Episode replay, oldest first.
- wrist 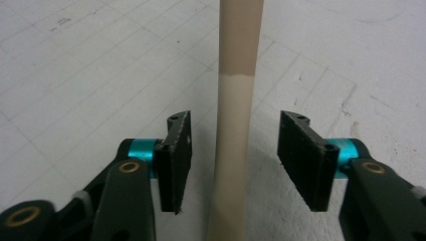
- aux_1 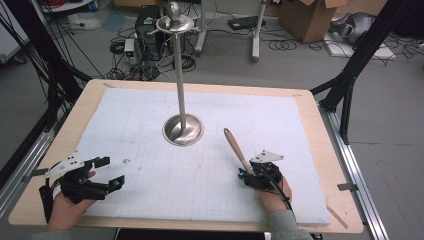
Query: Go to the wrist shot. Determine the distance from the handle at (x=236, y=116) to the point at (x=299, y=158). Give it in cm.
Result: 2.7 cm
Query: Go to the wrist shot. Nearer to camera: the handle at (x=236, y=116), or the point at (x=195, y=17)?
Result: the handle at (x=236, y=116)
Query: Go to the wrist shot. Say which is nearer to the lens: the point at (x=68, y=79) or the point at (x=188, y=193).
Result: the point at (x=188, y=193)
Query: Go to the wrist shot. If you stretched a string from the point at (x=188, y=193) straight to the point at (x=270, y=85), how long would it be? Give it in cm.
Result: 7.7 cm
